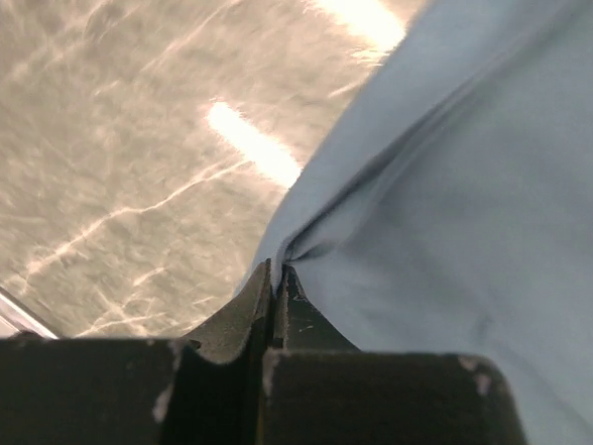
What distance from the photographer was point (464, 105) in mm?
185

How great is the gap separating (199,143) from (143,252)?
0.082 m

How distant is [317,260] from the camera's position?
8.81 inches

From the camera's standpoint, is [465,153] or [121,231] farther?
[121,231]

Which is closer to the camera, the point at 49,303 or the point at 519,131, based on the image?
the point at 519,131

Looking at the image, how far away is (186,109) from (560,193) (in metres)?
0.195

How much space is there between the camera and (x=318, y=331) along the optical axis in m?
0.085

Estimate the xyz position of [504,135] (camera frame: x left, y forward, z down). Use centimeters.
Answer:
(-9.8, 18.6, -4.1)

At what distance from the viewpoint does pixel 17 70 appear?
0.226 m

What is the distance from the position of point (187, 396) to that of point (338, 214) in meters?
0.176

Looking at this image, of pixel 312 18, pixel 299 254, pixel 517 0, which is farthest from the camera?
pixel 299 254

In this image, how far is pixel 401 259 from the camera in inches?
8.45

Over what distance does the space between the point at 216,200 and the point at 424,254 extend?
120 mm

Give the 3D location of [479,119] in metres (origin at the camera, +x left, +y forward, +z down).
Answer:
(-0.086, 0.186, -0.049)

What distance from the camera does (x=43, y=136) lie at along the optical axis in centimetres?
23.7

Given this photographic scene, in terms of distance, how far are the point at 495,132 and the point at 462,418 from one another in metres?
0.185

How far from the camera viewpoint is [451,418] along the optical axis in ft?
0.099

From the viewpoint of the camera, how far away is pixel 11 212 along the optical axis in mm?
259

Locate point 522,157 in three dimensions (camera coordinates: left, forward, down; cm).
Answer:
(-10.8, 18.7, -3.1)

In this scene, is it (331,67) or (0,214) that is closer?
(331,67)

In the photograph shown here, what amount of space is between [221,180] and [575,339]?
0.693 feet

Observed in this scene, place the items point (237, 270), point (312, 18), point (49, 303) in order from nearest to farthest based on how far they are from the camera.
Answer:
point (312, 18)
point (237, 270)
point (49, 303)

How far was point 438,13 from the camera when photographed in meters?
0.178
